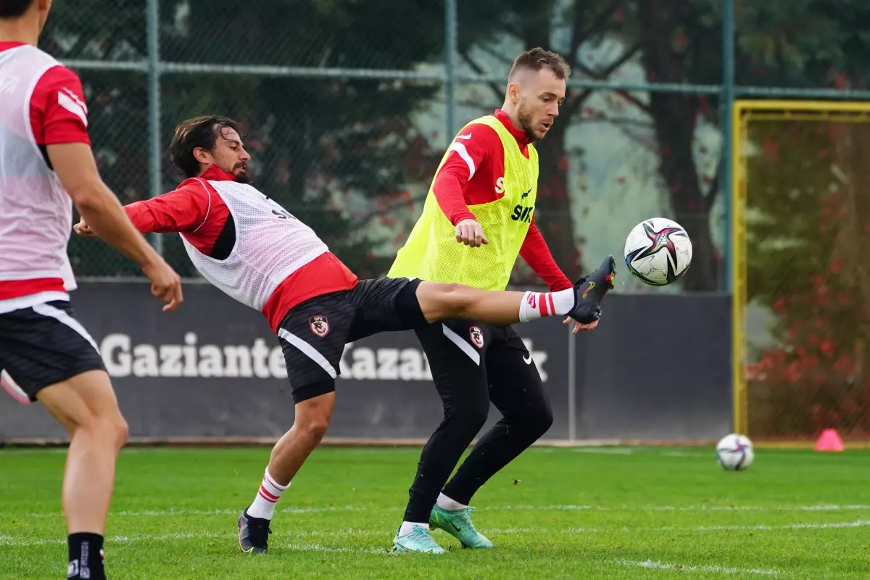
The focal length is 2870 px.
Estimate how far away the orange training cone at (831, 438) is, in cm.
3100.0
